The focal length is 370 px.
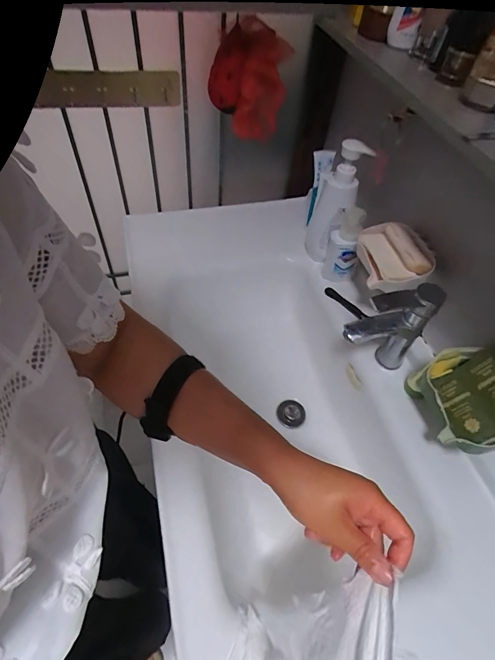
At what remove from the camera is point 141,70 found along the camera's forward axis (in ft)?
2.149

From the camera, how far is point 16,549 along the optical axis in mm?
229

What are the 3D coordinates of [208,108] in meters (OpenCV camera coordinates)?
(-0.075, -0.429, 0.712)

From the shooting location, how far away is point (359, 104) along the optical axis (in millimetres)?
582

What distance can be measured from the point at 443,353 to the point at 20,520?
53.8 cm

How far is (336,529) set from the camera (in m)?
0.295

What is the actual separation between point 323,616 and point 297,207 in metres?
0.751

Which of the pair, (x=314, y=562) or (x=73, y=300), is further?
(x=314, y=562)

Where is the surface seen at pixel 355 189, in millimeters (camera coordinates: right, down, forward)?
(197, -257, 672)

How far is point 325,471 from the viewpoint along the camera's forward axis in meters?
0.314

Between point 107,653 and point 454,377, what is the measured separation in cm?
59.5

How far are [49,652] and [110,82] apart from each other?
79.1cm

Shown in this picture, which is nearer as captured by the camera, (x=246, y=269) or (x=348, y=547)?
(x=348, y=547)

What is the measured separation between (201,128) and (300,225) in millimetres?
285

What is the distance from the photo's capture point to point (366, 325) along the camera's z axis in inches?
22.14

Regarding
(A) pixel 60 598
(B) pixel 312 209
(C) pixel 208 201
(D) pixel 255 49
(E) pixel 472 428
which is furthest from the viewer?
(C) pixel 208 201

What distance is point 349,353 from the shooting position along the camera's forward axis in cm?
69.8

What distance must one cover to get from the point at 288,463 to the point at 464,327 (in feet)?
1.421

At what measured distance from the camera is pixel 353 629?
0.929 ft

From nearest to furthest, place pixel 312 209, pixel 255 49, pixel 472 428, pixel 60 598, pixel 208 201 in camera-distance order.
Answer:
pixel 60 598 < pixel 472 428 < pixel 255 49 < pixel 312 209 < pixel 208 201

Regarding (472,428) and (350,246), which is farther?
(350,246)

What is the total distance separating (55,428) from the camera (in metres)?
0.269

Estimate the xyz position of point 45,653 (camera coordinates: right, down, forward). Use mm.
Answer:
(-150, 240, 272)
